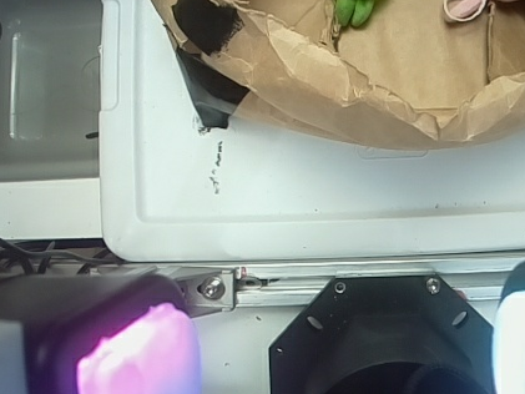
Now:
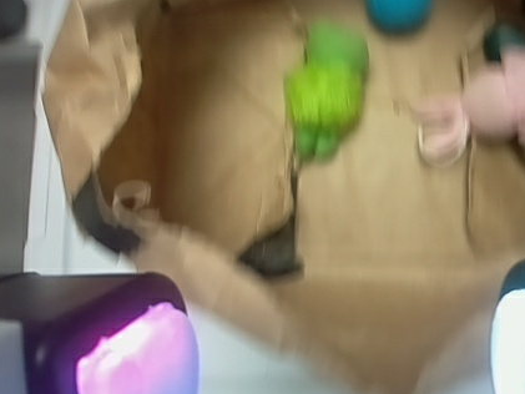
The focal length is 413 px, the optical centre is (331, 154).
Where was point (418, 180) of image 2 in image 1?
[444, 44]
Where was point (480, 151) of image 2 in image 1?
[498, 15]
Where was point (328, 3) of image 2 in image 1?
out of view
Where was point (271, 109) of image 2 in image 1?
out of view
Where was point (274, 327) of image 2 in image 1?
[342, 85]
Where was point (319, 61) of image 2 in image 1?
out of view
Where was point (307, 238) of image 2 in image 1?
hidden
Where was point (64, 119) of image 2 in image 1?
out of view
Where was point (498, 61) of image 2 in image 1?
out of view
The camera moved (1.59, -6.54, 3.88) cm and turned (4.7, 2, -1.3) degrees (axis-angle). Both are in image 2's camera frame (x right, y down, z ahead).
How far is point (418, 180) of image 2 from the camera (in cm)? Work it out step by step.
Match in image 1: (444, 44)
Lens distortion: small
With the camera's turn undone = (444, 44) rotated by (-4.7, -2, 1.3) degrees = (429, 83)
Shift in y = 83 − 180 = -97 px
Pixels from centre = 83 − 154 = -71 px
Depth = (focal length × move down − pixels from centre × move ahead) ÷ shift = (413 × (-6.54) − (-71) × 3.88) ÷ (-97) = (-2701.02 − (-275.48)) ÷ (-97) = -2425.54 ÷ (-97) = 25.0 cm
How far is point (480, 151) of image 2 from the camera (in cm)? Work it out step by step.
Match in image 1: (498, 15)
Lens distortion: small
With the camera's turn undone = (498, 15) rotated by (-4.7, -2, 1.3) degrees = (480, 57)
Shift in y = 57 − 151 = -94 px
Pixels from centre = 57 − 154 = -97 px
Depth = (focal length × move down − pixels from centre × move ahead) ÷ shift = (413 × (-6.54) − (-97) × 3.88) ÷ (-94) = (-2701.02 − (-376.36)) ÷ (-94) = -2324.66 ÷ (-94) = 24.7 cm
